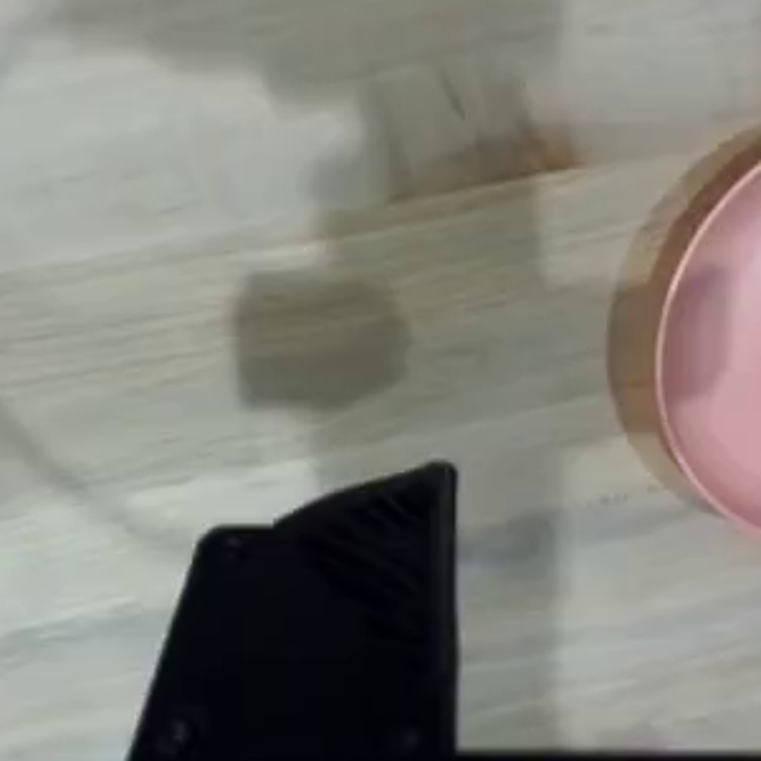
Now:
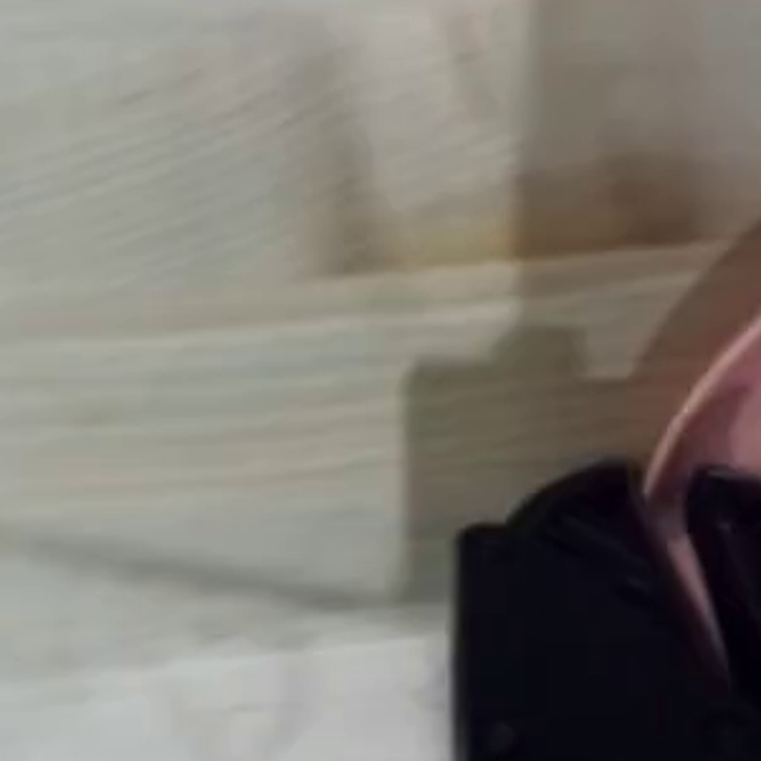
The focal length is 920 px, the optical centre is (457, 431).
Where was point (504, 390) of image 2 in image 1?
[488, 270]
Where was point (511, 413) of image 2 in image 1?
[494, 283]
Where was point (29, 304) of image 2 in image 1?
[233, 244]
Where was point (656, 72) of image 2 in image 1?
[543, 91]
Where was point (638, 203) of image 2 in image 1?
[545, 158]
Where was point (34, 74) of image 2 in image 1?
[237, 122]
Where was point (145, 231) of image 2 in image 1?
[293, 198]
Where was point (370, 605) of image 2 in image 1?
[426, 414]
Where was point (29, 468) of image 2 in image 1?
[231, 342]
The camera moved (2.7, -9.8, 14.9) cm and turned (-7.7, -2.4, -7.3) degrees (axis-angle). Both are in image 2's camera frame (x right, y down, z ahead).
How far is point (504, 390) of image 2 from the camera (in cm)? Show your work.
In image 1: (488, 270)
Lens distortion: small
Without the rotation = (488, 270) rotated by (7.7, 2.4, 7.3) degrees = (557, 146)
Shift in y = 146 − 390 = -244 px
Pixels from centre = 146 − 431 = -285 px
Depth = (focal length × move down − pixels from centre × move ahead) ÷ shift = (920 × (-9.8) − (-285) × 14.9) ÷ (-244) = (-9016 − (-4246.5)) ÷ (-244) = -4769.5 ÷ (-244) = 19.5 cm
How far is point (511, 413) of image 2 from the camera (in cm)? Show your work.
In image 1: (494, 283)
Lens distortion: small
Without the rotation = (494, 283) rotated by (7.7, 2.4, 7.3) degrees = (562, 161)
Shift in y = 161 − 413 = -252 px
Pixels from centre = 161 − 431 = -270 px
Depth = (focal length × move down − pixels from centre × move ahead) ÷ shift = (920 × (-9.8) − (-270) × 14.9) ÷ (-252) = (-9016 − (-4023)) ÷ (-252) = -4993 ÷ (-252) = 19.8 cm
